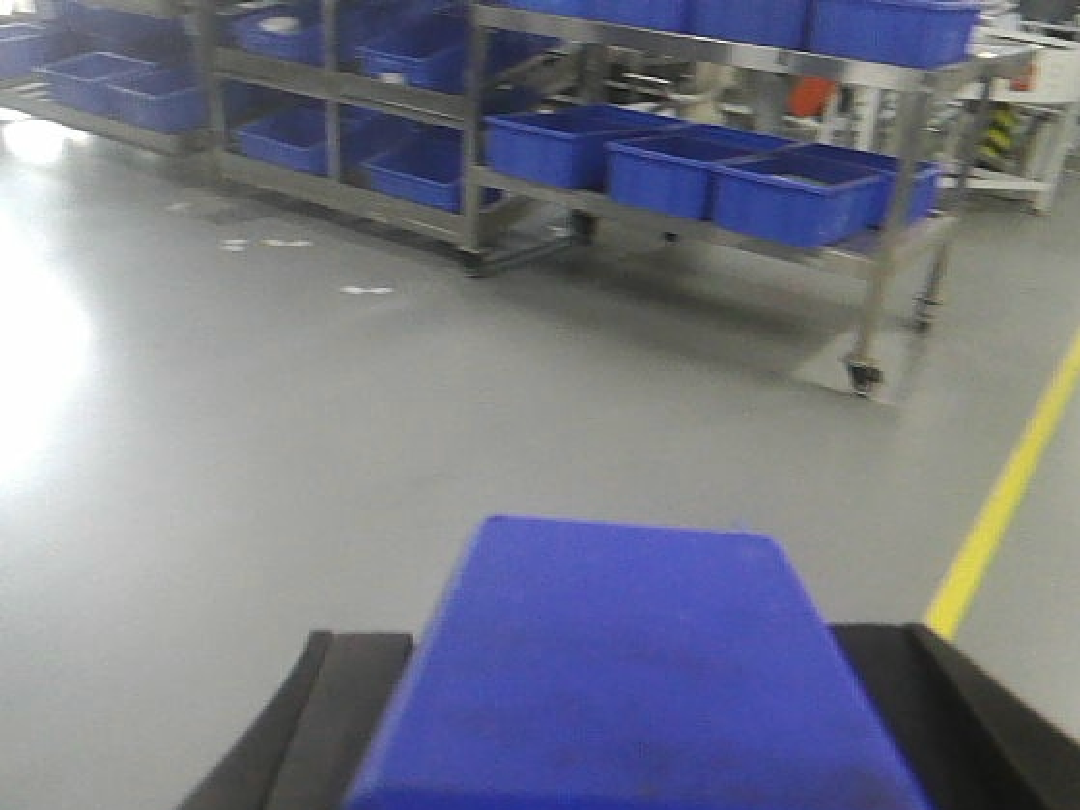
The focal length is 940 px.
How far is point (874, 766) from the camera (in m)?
0.075
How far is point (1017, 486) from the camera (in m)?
2.248
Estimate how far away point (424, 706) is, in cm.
8.0
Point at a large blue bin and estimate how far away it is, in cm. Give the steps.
Position in the image: (628, 735)
Opposite edges: (381, 723), (880, 723)
Apparent span = 880 - 381 = 499 px
Actual span ≈ 4.2 cm
Depth = focal length · actual span / apparent span = 940 · 4.2 / 499 = 7.9 cm
